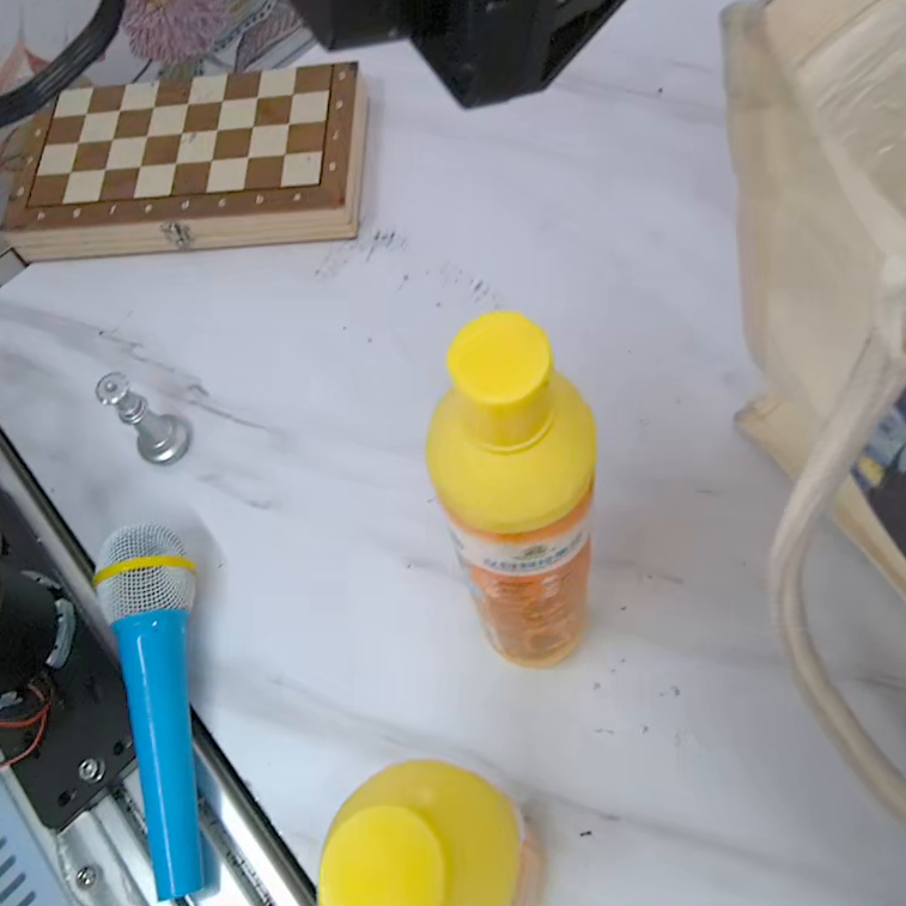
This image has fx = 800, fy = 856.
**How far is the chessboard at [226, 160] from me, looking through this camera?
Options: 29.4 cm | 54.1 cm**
54.1 cm

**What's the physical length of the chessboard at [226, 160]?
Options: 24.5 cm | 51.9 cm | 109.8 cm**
24.5 cm

